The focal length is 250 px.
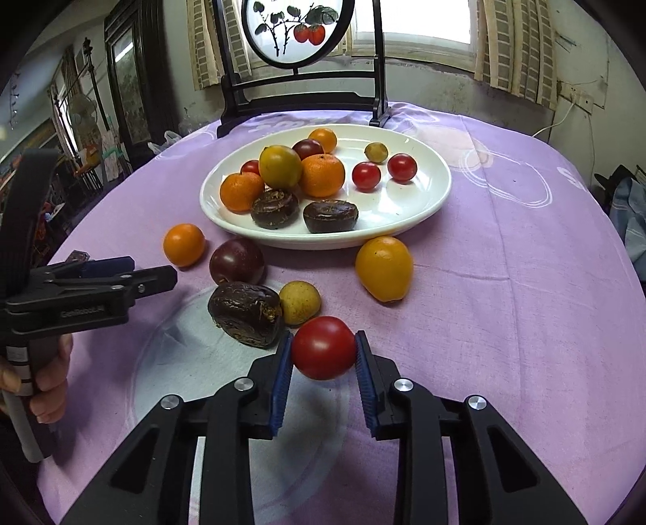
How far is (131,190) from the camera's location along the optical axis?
13.17 inches

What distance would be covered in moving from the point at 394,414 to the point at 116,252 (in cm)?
33.5

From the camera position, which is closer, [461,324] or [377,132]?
[461,324]

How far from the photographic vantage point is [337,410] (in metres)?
0.120

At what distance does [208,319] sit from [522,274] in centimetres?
25.2

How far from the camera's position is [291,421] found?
118mm

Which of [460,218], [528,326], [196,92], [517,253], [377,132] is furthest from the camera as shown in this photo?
[196,92]

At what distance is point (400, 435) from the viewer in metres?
0.064

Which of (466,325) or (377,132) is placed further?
(377,132)

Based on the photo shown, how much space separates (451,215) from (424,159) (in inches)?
3.20

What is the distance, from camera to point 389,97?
83.2cm

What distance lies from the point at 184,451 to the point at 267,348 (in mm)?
97

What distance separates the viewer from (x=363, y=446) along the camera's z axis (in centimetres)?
10.5

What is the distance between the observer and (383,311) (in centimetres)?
15.8

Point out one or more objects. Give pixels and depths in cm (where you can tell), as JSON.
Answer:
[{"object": "small yellow fruit", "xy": [300, 303], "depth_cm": 14.4}, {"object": "dark wooden stand", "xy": [301, 101], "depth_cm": 42.4}, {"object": "white oval plate", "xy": [424, 202]}, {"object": "red tomato", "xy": [324, 348], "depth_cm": 10.4}, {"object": "dark plum", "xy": [237, 261], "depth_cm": 15.8}, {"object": "dark wrinkled fruit", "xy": [245, 314], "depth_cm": 12.7}]

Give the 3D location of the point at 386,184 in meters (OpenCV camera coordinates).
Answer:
(0.065, -0.095, 0.244)

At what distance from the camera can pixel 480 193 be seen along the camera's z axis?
0.231 meters

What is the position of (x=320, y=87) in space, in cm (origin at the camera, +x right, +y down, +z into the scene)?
(-1.7, -84.5, 89.3)
